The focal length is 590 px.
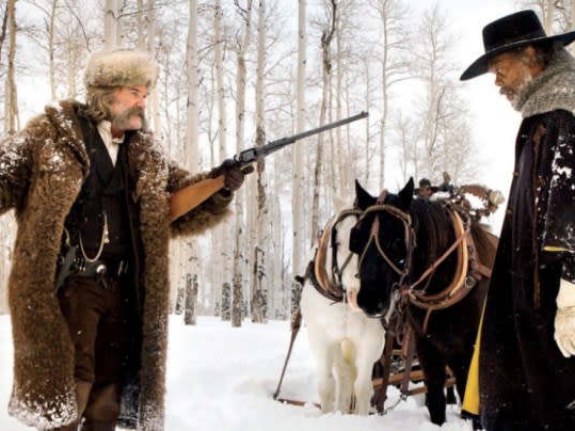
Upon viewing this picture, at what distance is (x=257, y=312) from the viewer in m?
15.7

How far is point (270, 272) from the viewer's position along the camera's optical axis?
102 ft

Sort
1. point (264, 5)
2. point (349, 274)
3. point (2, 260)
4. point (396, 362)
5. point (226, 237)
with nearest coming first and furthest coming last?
point (349, 274) < point (396, 362) < point (264, 5) < point (226, 237) < point (2, 260)

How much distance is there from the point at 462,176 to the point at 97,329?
83.8 ft

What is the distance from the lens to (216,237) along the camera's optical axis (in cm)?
2727

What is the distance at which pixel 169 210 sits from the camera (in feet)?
8.94

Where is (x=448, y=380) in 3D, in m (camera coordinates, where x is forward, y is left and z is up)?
(5.17, -1.41, -1.45)

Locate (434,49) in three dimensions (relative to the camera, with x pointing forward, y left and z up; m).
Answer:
(22.12, -5.52, 6.22)

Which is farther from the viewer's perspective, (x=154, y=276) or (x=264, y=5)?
(x=264, y=5)

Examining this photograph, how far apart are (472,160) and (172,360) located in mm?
23031

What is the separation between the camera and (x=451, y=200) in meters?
4.62

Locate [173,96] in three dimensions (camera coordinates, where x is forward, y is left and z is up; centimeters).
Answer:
(2310, 443, 462)

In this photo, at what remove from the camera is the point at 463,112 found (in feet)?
77.5

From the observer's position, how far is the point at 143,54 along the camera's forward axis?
2.69 m

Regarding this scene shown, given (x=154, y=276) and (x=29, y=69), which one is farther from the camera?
(x=29, y=69)

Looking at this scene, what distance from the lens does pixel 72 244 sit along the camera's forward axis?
97.1 inches

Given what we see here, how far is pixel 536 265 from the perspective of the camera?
74.7 inches

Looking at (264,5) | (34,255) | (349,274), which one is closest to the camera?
(34,255)

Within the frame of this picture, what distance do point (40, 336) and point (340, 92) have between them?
2081cm

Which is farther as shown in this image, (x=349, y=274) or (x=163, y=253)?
(x=349, y=274)

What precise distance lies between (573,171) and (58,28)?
20.5 meters

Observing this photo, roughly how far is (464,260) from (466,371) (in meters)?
0.75

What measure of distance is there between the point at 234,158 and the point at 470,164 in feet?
86.6
